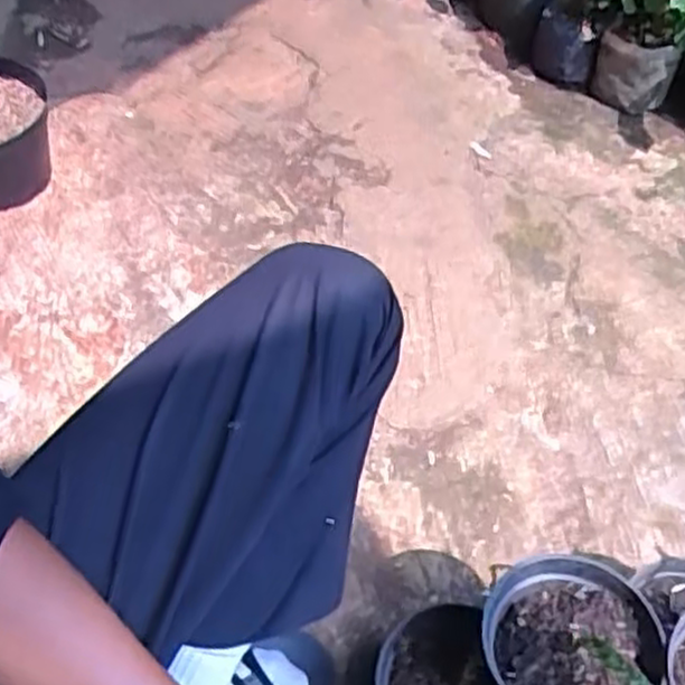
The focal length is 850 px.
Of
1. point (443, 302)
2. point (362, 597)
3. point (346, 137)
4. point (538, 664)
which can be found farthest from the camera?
point (346, 137)

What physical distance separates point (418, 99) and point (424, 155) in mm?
98

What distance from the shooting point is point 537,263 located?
1.08m

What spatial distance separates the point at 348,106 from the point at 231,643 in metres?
0.91

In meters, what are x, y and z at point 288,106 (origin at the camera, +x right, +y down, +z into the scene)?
(-0.083, -0.359, 1.277)

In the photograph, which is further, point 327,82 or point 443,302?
point 327,82

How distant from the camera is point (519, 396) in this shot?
0.98 m

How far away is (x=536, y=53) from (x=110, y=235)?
28.88 inches

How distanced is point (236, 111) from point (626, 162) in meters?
0.57

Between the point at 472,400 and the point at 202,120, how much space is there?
1.901ft

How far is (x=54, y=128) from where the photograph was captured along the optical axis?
1.19m

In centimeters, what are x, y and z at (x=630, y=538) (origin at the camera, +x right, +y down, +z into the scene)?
(29.9, 20.3, 88.6)

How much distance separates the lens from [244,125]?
122.3 centimetres

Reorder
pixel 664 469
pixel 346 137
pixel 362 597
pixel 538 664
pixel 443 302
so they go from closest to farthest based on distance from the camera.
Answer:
1. pixel 538 664
2. pixel 362 597
3. pixel 664 469
4. pixel 443 302
5. pixel 346 137

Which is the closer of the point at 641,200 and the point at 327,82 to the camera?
the point at 641,200

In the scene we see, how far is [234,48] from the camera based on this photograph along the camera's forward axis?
1.30 metres

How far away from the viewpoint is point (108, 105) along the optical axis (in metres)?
1.22

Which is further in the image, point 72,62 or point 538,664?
point 72,62

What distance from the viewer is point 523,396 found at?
0.98m

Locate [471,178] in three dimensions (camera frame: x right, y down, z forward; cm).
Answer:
(18.6, -23.7, 121.2)

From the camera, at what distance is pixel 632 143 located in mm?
1246

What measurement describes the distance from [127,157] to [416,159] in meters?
0.41

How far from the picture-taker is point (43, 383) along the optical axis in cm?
95.4
